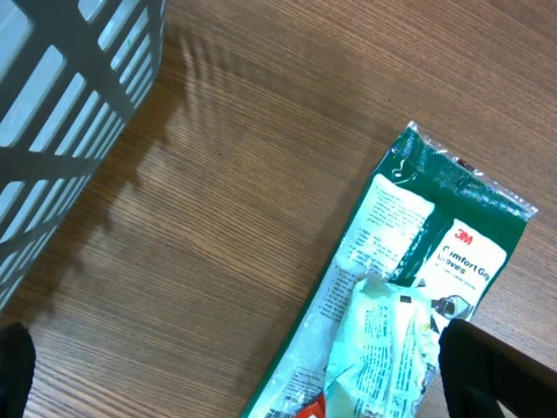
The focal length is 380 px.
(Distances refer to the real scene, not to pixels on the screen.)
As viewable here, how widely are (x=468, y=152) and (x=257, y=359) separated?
23.9 centimetres

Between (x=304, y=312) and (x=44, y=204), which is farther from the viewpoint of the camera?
(x=304, y=312)

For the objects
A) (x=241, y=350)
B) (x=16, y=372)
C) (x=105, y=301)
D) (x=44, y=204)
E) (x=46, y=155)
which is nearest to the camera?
(x=16, y=372)

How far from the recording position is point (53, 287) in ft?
0.861

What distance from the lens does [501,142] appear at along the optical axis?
1.076 feet

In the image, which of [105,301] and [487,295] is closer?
[105,301]

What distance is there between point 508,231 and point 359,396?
181mm

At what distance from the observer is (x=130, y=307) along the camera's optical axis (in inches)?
10.80

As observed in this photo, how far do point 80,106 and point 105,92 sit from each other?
0.024 m

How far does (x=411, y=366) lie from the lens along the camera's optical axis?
279mm

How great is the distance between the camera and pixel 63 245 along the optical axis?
0.861ft

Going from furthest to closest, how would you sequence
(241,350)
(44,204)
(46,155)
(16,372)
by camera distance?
1. (241,350)
2. (44,204)
3. (46,155)
4. (16,372)

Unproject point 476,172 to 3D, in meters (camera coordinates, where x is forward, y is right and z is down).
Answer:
(0.316, 0.158, -0.029)

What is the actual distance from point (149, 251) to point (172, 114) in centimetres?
10.4

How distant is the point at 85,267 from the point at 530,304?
0.369 meters

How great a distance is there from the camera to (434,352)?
287 mm

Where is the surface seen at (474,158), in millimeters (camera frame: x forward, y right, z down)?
(324, 160, -42)

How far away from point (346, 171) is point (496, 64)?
0.155m

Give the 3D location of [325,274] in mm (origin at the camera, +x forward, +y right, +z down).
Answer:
(287, 34, 49)

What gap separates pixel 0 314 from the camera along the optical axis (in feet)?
0.828

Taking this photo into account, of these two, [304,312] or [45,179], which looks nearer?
[45,179]

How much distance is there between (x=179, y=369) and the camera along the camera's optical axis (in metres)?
0.284

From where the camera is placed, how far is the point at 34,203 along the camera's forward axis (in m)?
0.172
